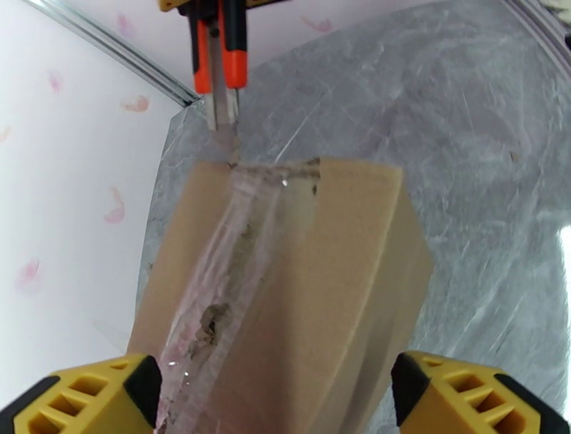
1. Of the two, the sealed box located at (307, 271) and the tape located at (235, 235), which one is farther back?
the tape
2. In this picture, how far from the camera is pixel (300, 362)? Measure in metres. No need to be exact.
around 0.11 m
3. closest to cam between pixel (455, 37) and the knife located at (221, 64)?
the knife located at (221, 64)
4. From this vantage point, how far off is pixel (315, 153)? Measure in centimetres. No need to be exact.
around 35 cm
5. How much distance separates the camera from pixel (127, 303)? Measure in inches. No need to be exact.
around 18 in
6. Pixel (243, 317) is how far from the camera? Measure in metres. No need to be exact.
around 0.13 m
